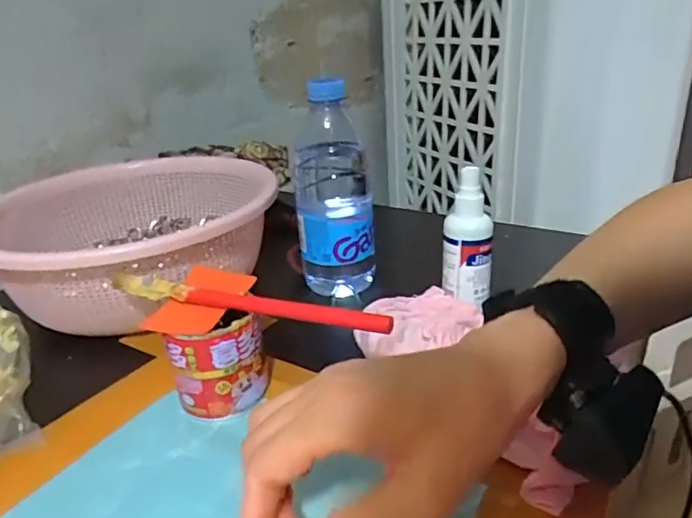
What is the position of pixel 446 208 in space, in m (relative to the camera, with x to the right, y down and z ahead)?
(0.177, -0.089, 0.956)

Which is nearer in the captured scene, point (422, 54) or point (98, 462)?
point (98, 462)

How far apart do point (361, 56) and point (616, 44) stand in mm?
540

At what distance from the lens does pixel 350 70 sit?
112.4 cm

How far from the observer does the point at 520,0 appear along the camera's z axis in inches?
22.24

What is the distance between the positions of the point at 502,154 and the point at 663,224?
1.751 feet

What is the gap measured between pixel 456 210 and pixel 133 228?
1.355ft

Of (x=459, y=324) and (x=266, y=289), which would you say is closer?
(x=459, y=324)

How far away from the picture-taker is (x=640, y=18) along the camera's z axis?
66.6cm

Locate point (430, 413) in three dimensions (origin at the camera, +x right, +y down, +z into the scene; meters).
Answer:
(0.035, 0.063, 0.221)

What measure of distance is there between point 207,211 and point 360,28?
61.6 cm

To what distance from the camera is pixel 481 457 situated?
217mm

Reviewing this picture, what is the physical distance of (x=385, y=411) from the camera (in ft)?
0.725

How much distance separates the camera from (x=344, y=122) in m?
0.486

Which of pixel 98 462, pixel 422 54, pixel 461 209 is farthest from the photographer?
pixel 422 54

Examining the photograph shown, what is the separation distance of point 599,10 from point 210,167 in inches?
18.76

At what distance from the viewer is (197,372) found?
0.355 m

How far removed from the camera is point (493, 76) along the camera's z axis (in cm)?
76.4

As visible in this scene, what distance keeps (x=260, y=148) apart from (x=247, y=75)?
193 mm

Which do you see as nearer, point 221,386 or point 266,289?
point 221,386

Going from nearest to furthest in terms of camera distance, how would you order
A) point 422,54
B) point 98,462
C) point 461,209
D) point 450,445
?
point 450,445 < point 98,462 < point 461,209 < point 422,54

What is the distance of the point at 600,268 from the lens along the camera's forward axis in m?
0.313

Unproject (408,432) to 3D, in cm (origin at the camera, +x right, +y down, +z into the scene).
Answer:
(2.5, 7.0, 21.9)
